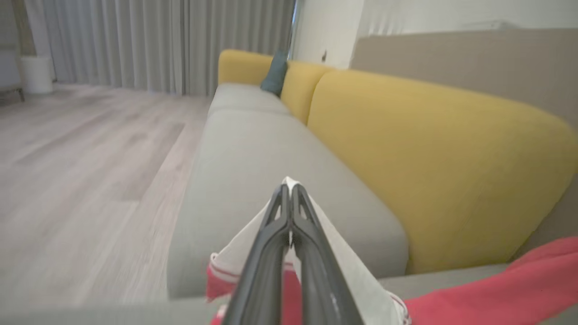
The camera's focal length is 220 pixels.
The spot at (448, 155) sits 20.2 inches from the camera.
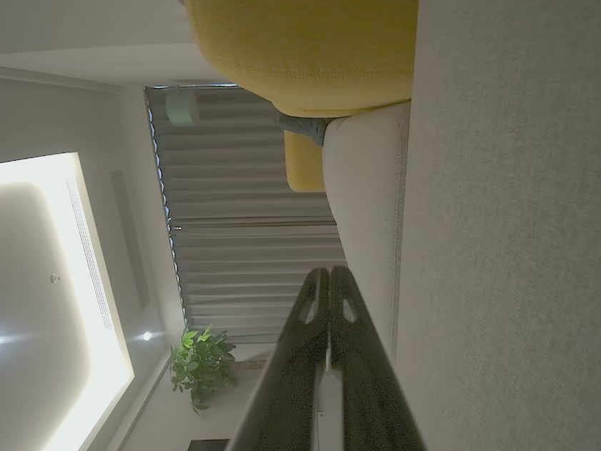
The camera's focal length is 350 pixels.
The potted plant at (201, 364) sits 139.9 inches from the camera.
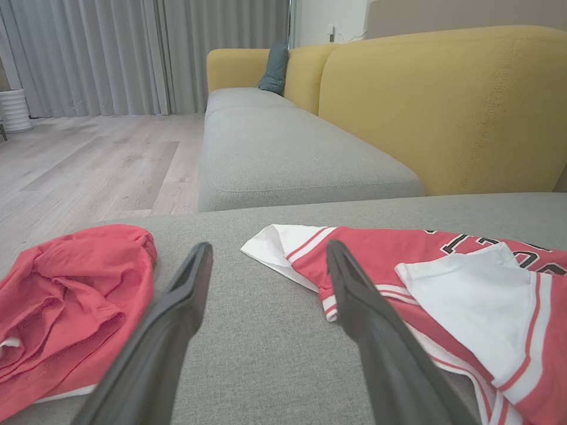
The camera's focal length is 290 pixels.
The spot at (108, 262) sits 9.8 inches from the camera.
